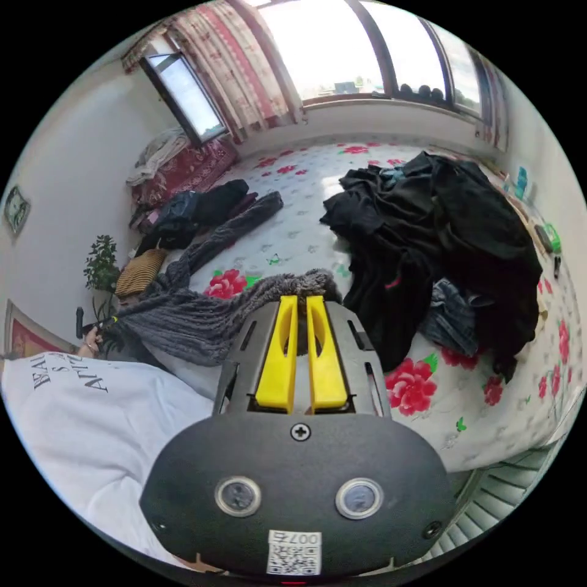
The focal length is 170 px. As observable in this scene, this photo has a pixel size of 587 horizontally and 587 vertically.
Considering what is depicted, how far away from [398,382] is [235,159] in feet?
8.798

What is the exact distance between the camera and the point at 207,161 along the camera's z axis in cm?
152.9

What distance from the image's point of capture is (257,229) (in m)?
0.902

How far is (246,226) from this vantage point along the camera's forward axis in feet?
2.944

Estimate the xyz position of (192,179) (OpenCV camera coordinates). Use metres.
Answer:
(-1.120, -1.350, 1.477)

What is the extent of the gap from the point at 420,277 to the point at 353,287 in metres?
0.211

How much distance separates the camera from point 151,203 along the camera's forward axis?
1304mm

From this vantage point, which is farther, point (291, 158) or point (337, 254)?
point (291, 158)

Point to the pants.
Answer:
(201, 312)

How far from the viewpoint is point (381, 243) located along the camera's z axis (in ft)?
1.485

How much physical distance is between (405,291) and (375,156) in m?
1.269

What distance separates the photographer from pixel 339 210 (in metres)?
0.634

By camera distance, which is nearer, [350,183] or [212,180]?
[350,183]

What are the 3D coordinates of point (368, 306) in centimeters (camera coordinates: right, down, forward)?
(21.7, 2.2, 45.5)

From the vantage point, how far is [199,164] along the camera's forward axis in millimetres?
1478

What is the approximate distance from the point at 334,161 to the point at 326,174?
0.265 meters

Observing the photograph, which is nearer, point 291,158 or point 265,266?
point 265,266

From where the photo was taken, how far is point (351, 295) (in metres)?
0.519
